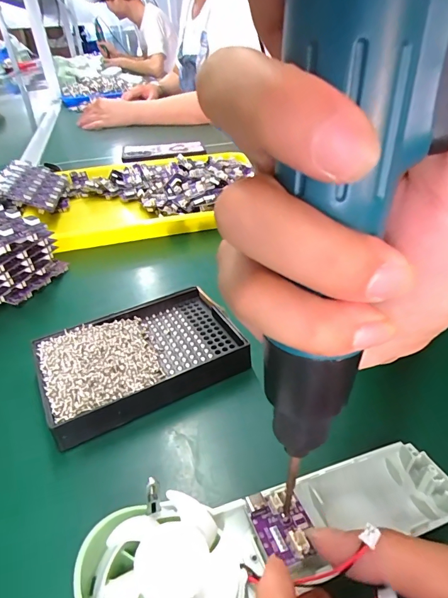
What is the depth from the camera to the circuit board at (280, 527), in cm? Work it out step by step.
Opposite edges: (270, 491), (297, 563)
True size across the view ≈ 3.3 cm
Size in pixels = √((297 − 270)² + (563 − 491)²) = 77 px
Focal length ≈ 380 px
Distance from the camera = focal length × true size / size in pixels = 380 × 3.3 / 77 = 16.3 cm
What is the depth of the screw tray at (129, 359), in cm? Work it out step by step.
Opposite edges: (42, 406), (232, 322)
True size across the view ≈ 15.2 cm
Size in pixels = √((232 − 42)² + (406 − 322)²) = 208 px
Distance from the camera = focal length × true size / size in pixels = 380 × 15.2 / 208 = 27.8 cm
